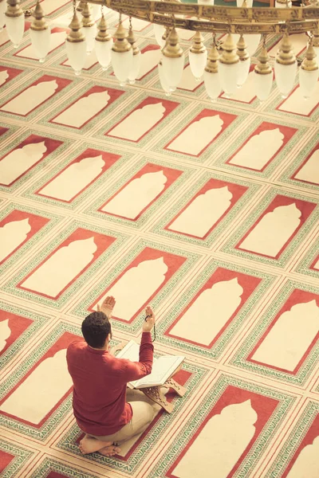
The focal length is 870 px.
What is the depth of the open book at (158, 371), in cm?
484.0
